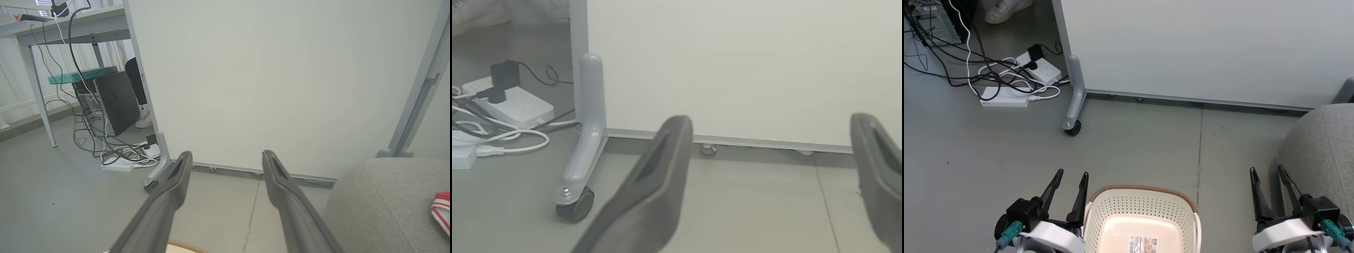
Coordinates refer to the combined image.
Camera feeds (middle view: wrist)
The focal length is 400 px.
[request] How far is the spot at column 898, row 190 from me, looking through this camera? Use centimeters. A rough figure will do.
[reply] Around 7 centimeters
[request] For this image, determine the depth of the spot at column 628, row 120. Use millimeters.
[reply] Around 837 millimeters
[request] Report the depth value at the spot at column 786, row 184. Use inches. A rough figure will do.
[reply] Around 33 inches
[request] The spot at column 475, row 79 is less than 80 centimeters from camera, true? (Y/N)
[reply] N
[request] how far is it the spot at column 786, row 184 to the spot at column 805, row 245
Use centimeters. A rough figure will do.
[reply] Around 15 centimeters
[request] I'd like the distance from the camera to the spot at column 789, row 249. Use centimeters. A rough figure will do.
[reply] Around 70 centimeters
